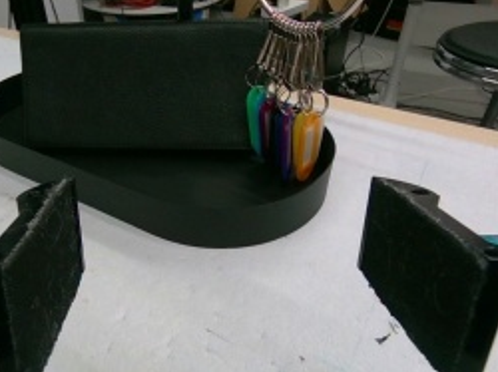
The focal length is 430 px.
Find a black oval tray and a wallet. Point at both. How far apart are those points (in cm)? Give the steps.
Black oval tray: pixel (244, 215), depth ≈ 24.0 cm
Wallet: pixel (136, 86), depth ≈ 32.2 cm
Gap across the image ≈ 12.1 cm
Depth gap = 32.2 - 24.0 = 8.2 cm
Total distance = √(gap across the image² + depth gap²) = √(12.1² + 8.2²) = 14.6 cm
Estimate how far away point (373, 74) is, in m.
1.94
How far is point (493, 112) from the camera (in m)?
0.96
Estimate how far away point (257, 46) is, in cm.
31.0
